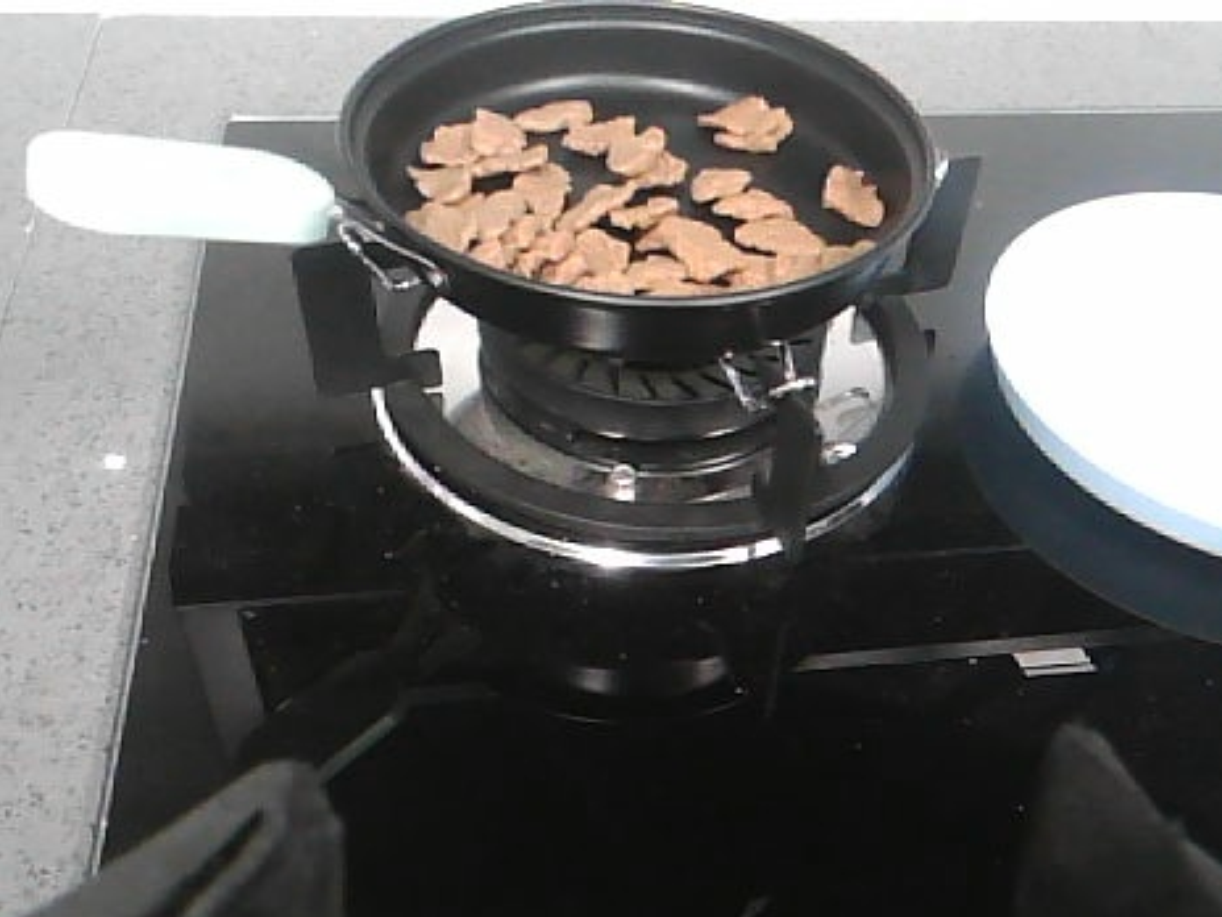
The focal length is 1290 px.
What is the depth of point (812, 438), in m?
0.321
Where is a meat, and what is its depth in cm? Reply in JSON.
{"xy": [851, 196], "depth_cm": 38.8}
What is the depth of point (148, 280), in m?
0.453
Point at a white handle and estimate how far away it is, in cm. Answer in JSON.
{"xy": [138, 185], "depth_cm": 27.8}
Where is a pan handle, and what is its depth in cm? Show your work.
Location: (933, 251)
Edges: (907, 293), (981, 162)
Size in the image = √((981 - 907)² + (293 - 162)²) = 150 px
True size ≈ 4.9 cm
Depth = focal length × true size / size in the image = 1290 × 4.9 / 150 = 42.1 cm
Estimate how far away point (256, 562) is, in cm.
36.3
